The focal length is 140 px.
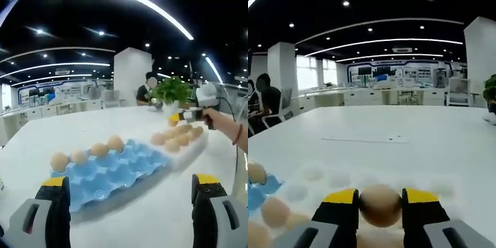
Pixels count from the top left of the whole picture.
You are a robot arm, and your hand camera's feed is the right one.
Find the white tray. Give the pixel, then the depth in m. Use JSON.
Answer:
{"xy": [325, 182], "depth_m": 0.206}

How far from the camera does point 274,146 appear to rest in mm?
418

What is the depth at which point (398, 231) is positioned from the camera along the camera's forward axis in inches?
4.46

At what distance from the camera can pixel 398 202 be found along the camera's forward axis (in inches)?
3.69

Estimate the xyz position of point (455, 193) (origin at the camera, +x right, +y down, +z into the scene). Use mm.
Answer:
(130, 109, 170)

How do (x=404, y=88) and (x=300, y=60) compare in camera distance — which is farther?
(x=300, y=60)

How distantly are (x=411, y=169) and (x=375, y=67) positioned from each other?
6.035m

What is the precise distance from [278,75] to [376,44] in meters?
3.985

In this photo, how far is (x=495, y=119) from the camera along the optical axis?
50.9 cm

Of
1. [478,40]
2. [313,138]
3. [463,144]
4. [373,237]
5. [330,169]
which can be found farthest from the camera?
[478,40]

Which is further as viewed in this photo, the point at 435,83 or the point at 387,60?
the point at 387,60

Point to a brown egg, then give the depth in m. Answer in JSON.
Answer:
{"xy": [380, 205], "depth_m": 0.091}

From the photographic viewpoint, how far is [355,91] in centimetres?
274.4

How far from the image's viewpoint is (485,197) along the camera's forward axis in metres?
0.152

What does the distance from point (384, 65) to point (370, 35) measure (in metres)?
1.559

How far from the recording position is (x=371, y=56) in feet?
18.327

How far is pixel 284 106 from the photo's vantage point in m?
1.800

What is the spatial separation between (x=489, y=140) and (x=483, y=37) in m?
3.192

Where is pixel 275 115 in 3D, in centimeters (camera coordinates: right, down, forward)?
(-132.5, -12.3, 158.7)
